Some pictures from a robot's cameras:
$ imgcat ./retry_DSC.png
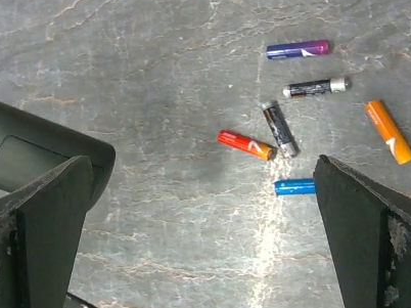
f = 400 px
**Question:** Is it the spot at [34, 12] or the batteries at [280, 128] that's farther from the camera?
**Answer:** spot at [34, 12]

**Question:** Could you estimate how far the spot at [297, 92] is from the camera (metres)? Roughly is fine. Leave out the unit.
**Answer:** 0.27

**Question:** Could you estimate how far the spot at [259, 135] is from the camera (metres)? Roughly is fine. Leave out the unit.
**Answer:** 0.30

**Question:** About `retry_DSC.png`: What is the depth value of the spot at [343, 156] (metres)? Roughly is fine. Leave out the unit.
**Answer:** 0.27

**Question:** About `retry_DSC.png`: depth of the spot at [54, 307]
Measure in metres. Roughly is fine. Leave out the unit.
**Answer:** 0.12

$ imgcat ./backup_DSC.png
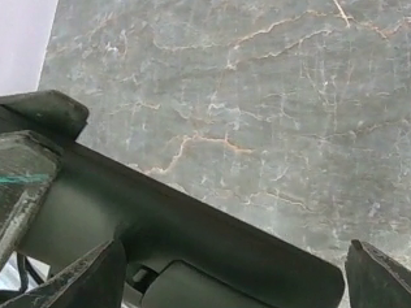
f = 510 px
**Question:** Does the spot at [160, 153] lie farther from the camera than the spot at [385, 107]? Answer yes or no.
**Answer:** Yes.

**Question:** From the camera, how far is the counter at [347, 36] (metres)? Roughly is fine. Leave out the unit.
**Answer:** 0.35

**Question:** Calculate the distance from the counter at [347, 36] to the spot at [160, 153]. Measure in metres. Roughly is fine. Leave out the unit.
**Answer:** 0.20

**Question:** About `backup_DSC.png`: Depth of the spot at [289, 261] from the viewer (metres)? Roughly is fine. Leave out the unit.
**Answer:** 0.16

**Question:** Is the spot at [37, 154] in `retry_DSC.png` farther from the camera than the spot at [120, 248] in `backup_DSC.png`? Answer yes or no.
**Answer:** Yes.

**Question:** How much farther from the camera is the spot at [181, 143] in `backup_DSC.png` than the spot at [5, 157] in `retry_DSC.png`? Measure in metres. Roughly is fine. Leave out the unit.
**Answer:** 0.24

